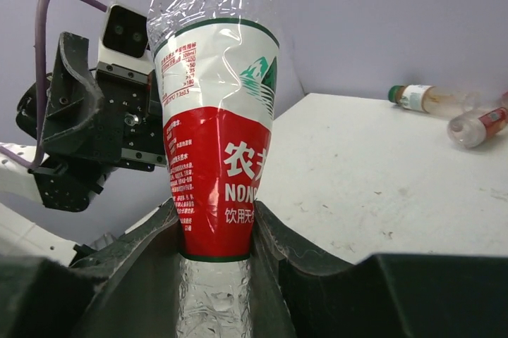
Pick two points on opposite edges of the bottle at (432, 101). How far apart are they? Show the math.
True span ~ 5.5 cm
Edge pixels: (431, 114), (435, 86)
Span in the image = sqrt((435 - 431)**2 + (114 - 86)**2) = 28 px
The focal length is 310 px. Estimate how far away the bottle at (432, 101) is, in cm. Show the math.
Distance from the camera = focal length * true span / span in the image = 310 * 5.5 / 28 = 60.9 cm
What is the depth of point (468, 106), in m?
0.563
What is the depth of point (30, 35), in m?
0.635
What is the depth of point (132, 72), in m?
0.289
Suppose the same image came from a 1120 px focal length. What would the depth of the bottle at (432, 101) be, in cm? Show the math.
Distance from the camera = focal length * true span / span in the image = 1120 * 5.5 / 28 = 220.0 cm
